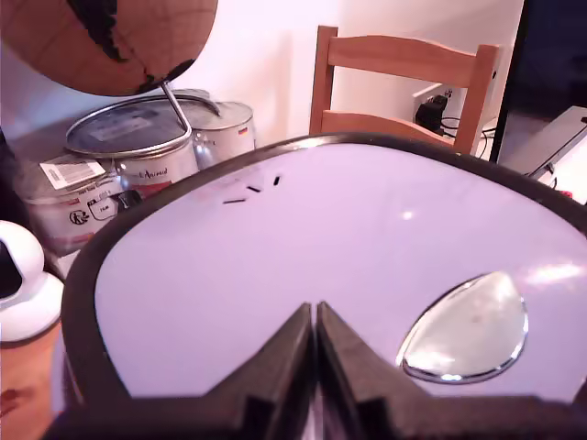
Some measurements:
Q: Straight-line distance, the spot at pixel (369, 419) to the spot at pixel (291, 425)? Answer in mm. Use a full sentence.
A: The distance of the spot at pixel (369, 419) from the spot at pixel (291, 425) is about 31 millimetres.
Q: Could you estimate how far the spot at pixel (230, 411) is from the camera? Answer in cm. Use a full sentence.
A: Looking through the camera, the spot at pixel (230, 411) is about 5.6 centimetres away.
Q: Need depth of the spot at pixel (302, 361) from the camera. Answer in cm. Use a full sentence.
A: The camera sees the spot at pixel (302, 361) at a depth of 10.3 centimetres.
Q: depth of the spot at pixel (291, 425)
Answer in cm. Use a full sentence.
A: The spot at pixel (291, 425) has a depth from the camera of 9.0 centimetres.
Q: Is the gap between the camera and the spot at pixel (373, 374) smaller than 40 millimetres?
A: No
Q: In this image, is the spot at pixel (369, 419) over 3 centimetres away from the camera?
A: Yes
